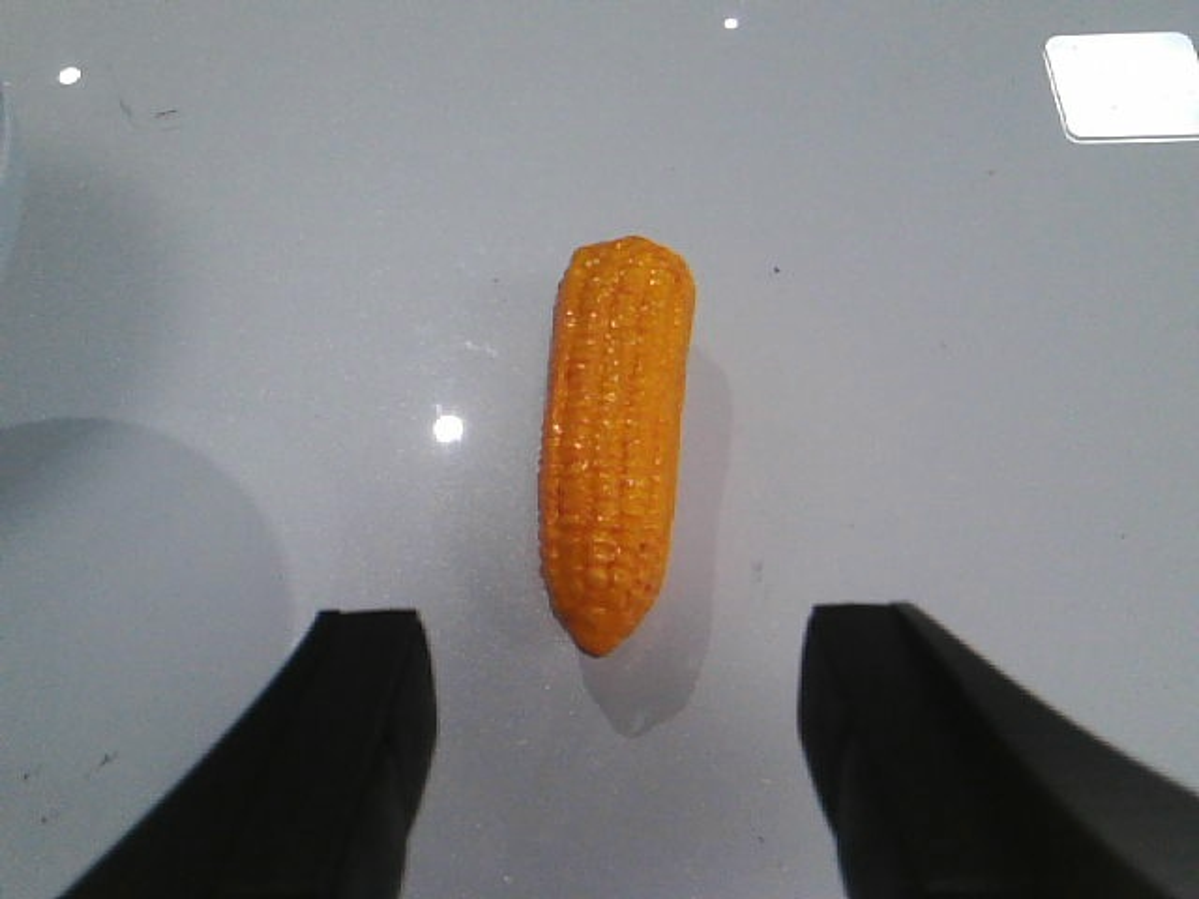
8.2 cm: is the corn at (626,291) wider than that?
no
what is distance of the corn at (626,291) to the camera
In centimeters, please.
28.8 cm
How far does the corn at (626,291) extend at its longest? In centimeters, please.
13.3 cm
